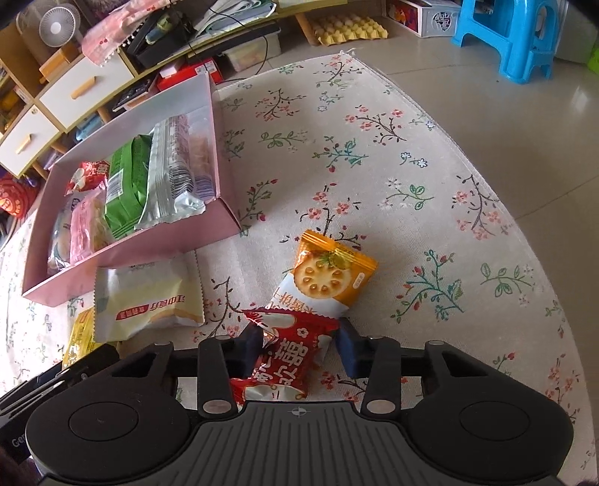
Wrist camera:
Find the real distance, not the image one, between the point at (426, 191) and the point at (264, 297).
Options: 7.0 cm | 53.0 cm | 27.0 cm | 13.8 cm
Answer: 13.8 cm
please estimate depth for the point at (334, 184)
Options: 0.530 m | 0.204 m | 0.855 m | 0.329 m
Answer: 0.204 m
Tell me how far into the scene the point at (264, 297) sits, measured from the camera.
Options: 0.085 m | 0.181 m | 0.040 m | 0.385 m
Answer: 0.181 m
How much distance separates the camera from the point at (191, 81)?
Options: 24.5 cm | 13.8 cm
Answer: 24.5 cm
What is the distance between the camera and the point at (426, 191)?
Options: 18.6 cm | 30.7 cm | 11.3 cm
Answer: 18.6 cm
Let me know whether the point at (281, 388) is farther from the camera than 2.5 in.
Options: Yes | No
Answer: Yes
